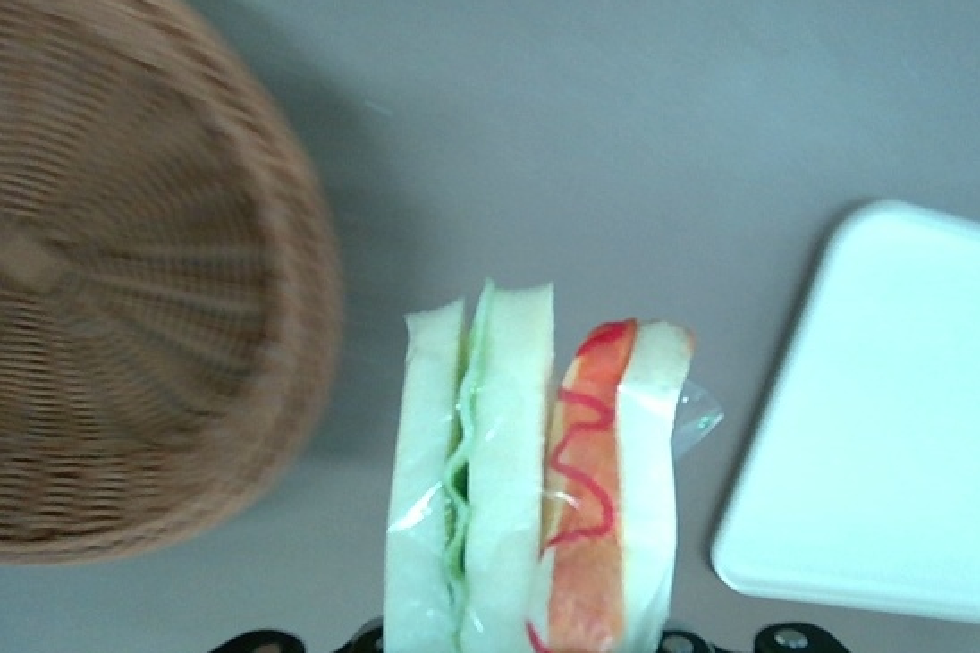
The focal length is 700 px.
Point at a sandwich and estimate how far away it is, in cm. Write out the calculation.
Pixel: (533, 512)
Endpoints: (389, 525), (674, 547)
Span in pixels = sqrt((674 - 389)**2 + (547 - 525)**2) = 286 px
Physical span ~ 4.4 cm
Depth = focal length * physical span / span in pixels = 700 * 4.4 / 286 = 10.8 cm
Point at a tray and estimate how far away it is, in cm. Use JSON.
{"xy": [966, 440], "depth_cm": 44.8}
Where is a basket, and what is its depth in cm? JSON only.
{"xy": [143, 297], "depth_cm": 33.7}
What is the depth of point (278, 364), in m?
0.341
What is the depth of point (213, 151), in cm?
31.5
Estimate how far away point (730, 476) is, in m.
0.438
